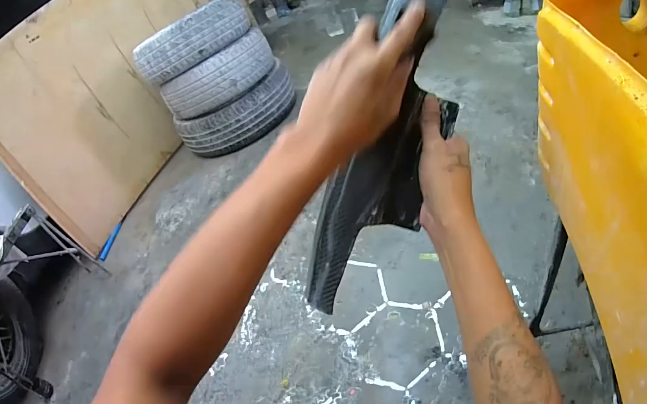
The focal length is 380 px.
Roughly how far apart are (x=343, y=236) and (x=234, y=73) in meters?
1.47

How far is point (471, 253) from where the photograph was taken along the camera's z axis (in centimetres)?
31.1

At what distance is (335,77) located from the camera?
0.31 metres

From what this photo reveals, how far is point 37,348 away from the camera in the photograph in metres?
1.37

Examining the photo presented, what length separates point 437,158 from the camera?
33.9 cm

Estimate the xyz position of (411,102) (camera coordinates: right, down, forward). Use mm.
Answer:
(87, -102, 362)

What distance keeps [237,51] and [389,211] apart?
153.6cm

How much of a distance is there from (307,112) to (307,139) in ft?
0.10

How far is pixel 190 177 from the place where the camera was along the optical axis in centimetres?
199.5

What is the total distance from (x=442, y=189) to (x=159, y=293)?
0.25 meters

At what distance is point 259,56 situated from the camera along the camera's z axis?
5.707ft

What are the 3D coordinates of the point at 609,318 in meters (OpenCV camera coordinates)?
(0.216, 0.084, 0.212)

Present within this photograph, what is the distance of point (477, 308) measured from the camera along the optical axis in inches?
11.79

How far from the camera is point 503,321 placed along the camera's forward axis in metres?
0.29

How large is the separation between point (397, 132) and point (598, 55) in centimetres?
21.8

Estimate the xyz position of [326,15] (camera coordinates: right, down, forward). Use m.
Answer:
(-0.008, -2.074, 3.801)

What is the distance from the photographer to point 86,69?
1665 millimetres
